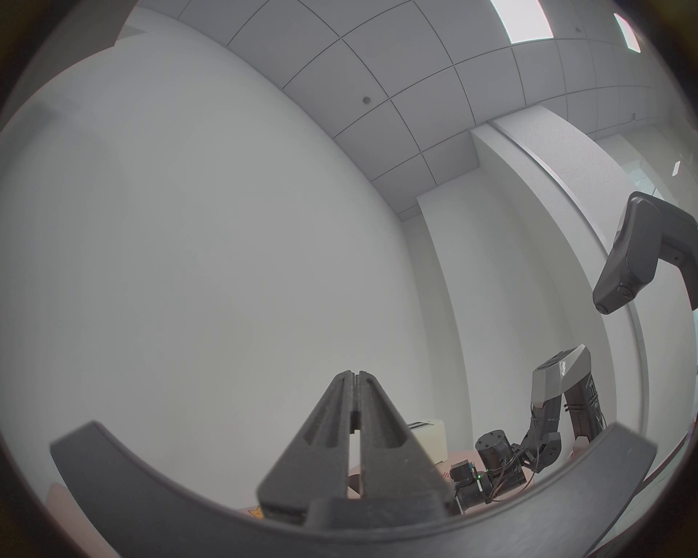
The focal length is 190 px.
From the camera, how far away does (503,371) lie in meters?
1.039

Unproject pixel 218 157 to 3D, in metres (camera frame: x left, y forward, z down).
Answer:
(0.442, 0.487, -0.408)

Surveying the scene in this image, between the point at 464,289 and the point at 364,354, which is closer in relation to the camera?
the point at 364,354

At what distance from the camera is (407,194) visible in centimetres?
209.3

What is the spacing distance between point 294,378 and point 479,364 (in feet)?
4.348

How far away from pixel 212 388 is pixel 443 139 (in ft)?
7.772

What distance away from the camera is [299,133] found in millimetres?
1000

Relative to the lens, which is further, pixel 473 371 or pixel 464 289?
pixel 464 289

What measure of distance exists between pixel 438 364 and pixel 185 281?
5.940ft

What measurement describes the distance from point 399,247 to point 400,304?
2.255ft

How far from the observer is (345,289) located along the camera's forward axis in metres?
0.872

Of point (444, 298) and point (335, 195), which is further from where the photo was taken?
point (444, 298)

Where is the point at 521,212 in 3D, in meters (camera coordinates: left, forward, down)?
(-1.394, 1.183, -0.549)

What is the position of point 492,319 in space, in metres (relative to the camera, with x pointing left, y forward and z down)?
(-1.074, 1.237, 0.306)

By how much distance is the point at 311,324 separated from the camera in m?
0.637

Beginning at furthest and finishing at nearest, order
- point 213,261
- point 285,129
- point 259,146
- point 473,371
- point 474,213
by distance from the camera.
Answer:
point 474,213 → point 473,371 → point 285,129 → point 259,146 → point 213,261

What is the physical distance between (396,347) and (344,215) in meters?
0.852

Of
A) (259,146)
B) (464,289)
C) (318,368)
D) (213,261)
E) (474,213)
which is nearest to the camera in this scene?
(213,261)

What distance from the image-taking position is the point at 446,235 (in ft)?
5.747

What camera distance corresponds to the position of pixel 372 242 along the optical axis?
1325mm

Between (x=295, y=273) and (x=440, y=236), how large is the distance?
1.635 meters

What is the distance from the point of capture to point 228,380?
0.368 m

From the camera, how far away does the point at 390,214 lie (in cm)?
206.6
